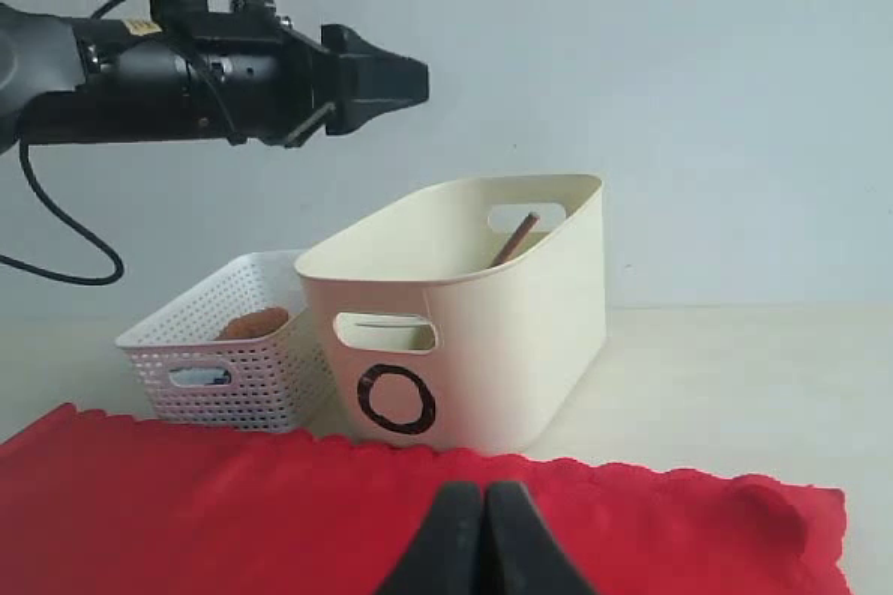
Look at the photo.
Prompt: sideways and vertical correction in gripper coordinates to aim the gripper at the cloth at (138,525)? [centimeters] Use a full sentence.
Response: It's 20.8 cm left and 20.4 cm down in the gripper's frame.

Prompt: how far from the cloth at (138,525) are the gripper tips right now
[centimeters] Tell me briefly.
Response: Around 41.5 cm, I'd say.

